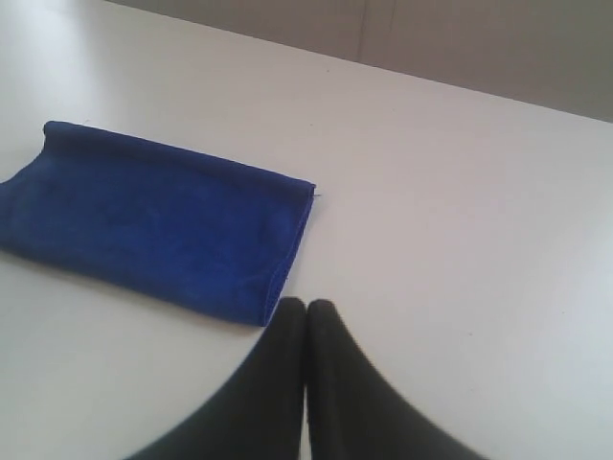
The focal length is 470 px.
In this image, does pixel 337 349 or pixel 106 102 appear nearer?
pixel 337 349

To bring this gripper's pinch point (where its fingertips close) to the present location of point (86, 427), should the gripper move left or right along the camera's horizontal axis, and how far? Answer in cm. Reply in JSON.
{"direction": "left", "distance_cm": 15.3}

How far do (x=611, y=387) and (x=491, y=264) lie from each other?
13.3 centimetres

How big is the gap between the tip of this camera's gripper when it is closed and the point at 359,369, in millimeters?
38

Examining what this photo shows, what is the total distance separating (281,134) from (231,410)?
51.3 cm

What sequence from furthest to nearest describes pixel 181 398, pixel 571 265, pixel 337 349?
pixel 571 265 > pixel 181 398 > pixel 337 349

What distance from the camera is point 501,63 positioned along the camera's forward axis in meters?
0.68

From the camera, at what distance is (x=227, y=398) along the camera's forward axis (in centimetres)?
7.4

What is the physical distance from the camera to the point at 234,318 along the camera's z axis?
392 millimetres

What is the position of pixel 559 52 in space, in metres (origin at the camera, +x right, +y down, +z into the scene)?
(0.345, -0.216, 0.646)

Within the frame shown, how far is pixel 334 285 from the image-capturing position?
42.4 cm

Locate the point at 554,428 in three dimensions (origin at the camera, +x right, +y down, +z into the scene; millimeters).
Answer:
(182, 159, 349)

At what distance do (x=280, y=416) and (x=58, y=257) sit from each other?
0.41 metres

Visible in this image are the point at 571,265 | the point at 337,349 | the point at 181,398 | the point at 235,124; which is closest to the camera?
the point at 337,349

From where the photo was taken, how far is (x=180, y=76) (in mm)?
644

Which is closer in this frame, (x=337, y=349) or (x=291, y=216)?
(x=337, y=349)

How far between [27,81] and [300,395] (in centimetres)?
67.6

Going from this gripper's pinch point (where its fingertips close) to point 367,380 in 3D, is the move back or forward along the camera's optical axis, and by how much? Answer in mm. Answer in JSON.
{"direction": "back", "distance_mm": 40}

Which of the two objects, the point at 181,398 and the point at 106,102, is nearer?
the point at 181,398

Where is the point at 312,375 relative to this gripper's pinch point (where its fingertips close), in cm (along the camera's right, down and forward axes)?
(0.2, 0.0, -2.9)

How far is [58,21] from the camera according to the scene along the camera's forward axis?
73.2cm

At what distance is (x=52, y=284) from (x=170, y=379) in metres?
0.14

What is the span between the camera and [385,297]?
1.370 ft

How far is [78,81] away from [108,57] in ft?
0.22

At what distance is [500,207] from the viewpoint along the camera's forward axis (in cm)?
50.1

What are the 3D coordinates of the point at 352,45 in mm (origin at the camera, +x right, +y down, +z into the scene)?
(73, -256, 730)

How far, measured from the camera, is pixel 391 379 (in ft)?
1.21
